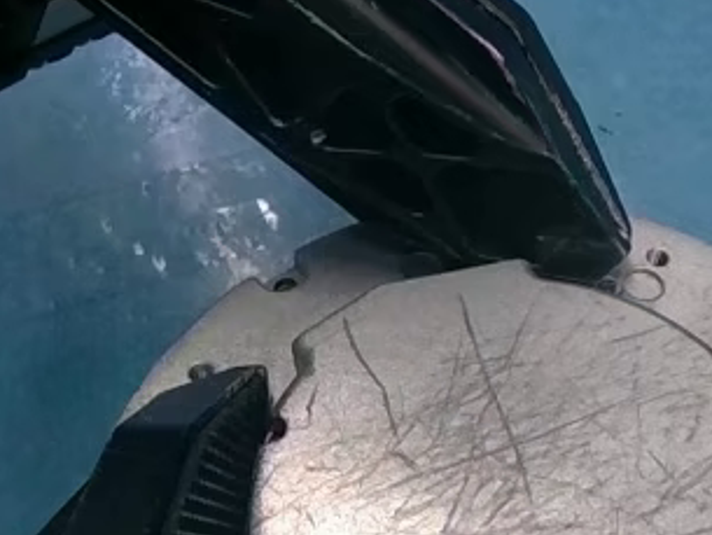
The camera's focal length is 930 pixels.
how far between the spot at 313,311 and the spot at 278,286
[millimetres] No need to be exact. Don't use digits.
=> nine millimetres
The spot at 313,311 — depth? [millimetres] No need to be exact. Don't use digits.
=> one hundred ten millimetres
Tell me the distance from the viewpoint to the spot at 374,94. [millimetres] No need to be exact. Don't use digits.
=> ninety-seven millimetres
